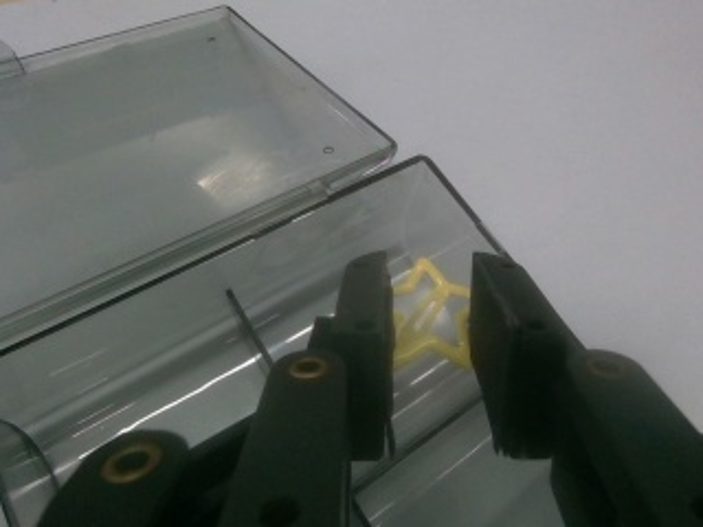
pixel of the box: (139, 363)
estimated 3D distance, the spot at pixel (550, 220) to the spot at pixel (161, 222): 140 millimetres.
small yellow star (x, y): (425, 319)
